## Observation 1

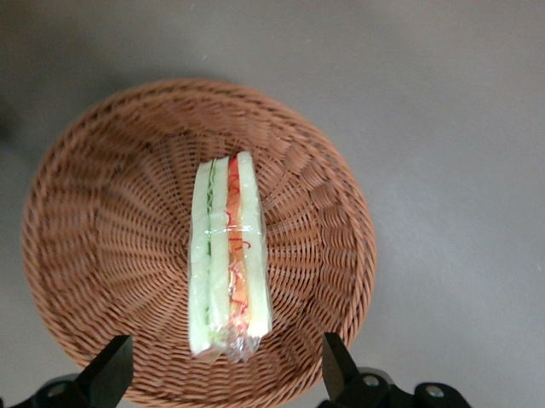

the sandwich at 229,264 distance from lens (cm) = 22.0
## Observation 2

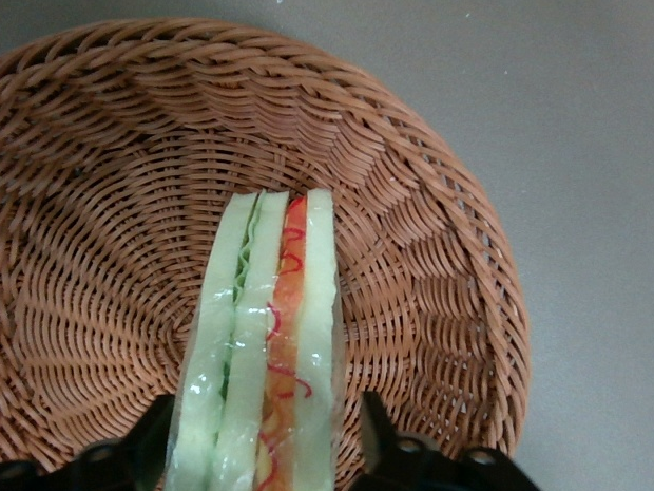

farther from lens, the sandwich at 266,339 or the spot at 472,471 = sandwich at 266,339
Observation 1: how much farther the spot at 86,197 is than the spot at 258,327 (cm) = 8.5
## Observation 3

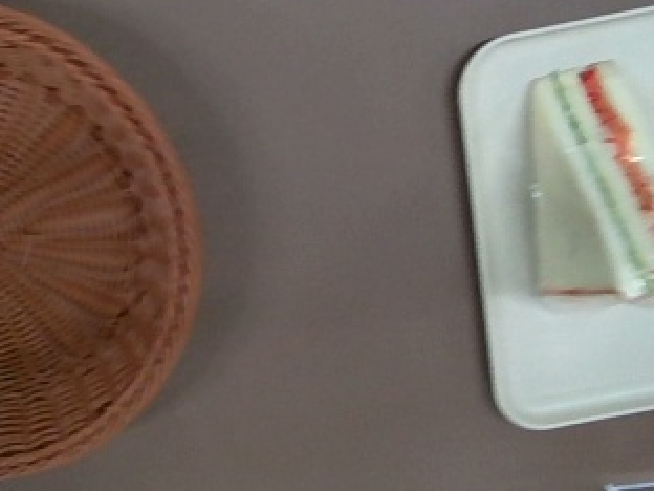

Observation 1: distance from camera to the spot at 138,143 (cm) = 28.8
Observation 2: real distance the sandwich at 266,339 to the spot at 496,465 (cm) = 7.7
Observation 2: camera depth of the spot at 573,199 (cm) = 21.8
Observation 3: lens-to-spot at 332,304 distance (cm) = 54.6
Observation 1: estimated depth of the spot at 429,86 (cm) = 29.3
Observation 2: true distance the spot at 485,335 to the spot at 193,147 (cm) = 16.0
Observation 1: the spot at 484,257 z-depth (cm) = 31.9
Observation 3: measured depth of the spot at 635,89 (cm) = 53.0
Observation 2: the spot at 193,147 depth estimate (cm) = 19.8
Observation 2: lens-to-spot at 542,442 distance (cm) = 24.3
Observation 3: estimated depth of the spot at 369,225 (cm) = 53.4
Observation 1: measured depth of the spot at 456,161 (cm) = 30.4
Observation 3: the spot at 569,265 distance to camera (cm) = 54.6
